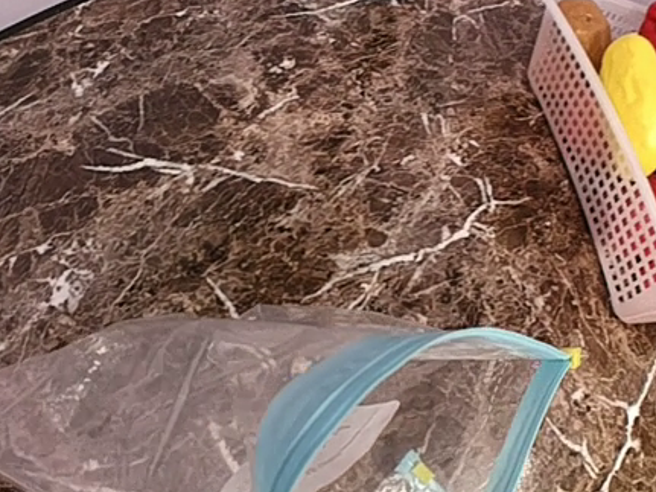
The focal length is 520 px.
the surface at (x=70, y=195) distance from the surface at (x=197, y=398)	0.17 m.
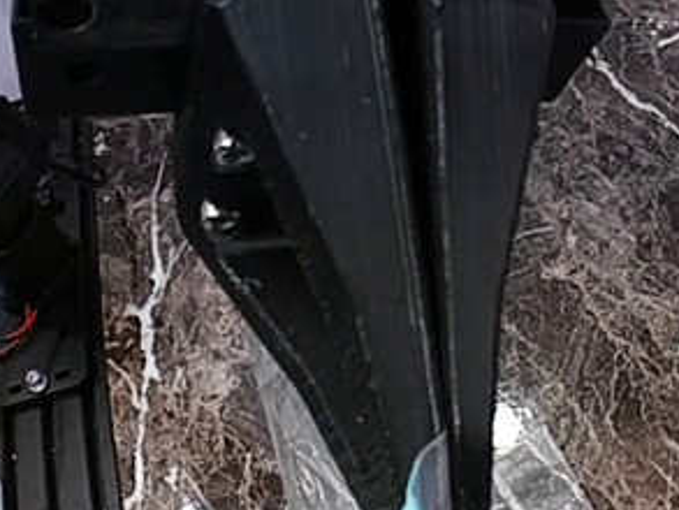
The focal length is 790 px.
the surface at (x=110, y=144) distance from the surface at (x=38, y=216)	0.14 m.
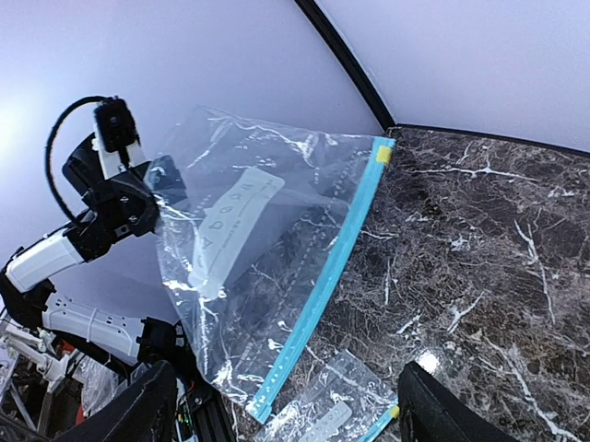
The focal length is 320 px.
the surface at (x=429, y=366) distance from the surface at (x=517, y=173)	0.34 m.
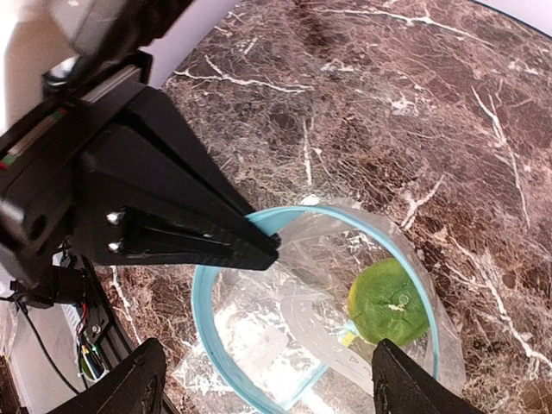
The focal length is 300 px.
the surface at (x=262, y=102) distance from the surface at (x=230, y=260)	0.31 m.
